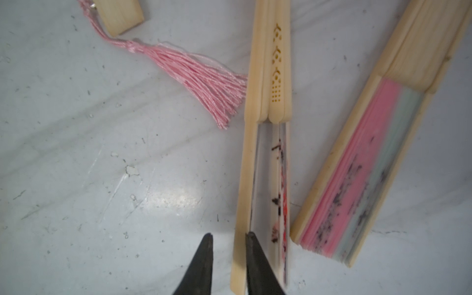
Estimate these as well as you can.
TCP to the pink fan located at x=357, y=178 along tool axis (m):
0.020
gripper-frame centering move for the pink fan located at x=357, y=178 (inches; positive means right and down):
(3.0, -1.1)
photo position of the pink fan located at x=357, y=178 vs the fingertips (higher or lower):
higher
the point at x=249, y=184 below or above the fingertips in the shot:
above
